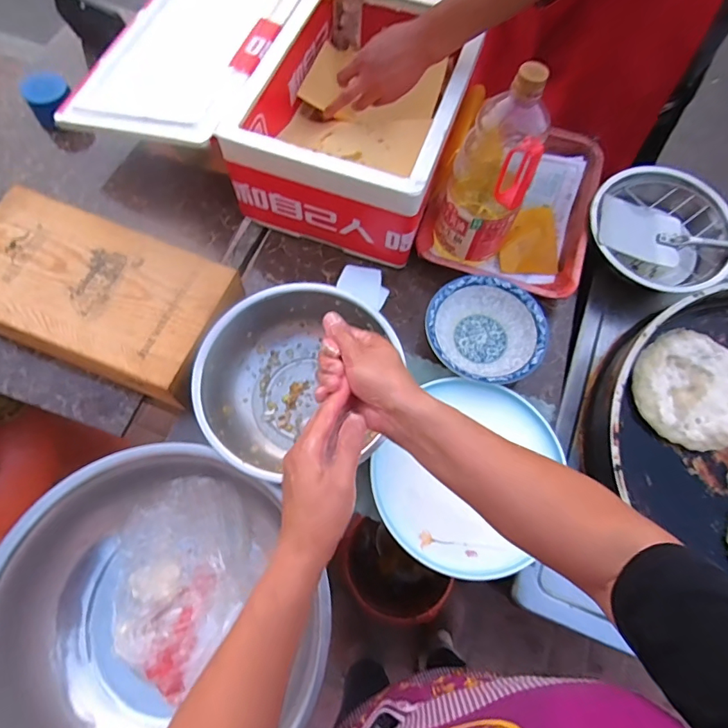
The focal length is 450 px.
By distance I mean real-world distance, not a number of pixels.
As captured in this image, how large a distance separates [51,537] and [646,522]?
65.5 centimetres

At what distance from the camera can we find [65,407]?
639 millimetres

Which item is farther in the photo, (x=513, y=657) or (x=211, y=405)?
(x=513, y=657)

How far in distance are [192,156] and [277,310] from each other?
1.183 feet

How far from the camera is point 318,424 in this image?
1.222 ft

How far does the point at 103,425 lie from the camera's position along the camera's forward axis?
644mm

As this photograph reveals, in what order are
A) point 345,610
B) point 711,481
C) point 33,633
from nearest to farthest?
point 33,633, point 711,481, point 345,610

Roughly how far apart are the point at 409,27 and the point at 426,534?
26.99 inches

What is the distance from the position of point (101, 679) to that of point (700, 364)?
0.917 m

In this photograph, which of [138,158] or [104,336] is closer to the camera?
[104,336]

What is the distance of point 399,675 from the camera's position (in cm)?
109.4

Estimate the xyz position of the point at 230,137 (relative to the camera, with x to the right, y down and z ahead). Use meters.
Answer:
(-0.180, -0.306, 0.609)

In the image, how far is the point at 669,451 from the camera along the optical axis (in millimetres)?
643

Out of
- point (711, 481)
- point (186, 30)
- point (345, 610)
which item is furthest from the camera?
point (345, 610)

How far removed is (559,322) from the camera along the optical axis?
730mm

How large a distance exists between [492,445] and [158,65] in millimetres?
774

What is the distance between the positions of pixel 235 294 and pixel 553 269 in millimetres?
504

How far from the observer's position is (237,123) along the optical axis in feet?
2.017

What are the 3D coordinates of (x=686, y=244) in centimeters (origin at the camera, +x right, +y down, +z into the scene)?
(52.4, -19.4, 73.2)

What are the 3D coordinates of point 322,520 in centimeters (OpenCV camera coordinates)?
(-3.1, 11.7, 33.6)

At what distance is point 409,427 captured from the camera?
0.379 m

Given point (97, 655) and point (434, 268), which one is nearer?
point (97, 655)

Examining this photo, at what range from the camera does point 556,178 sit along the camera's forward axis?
80.6 cm
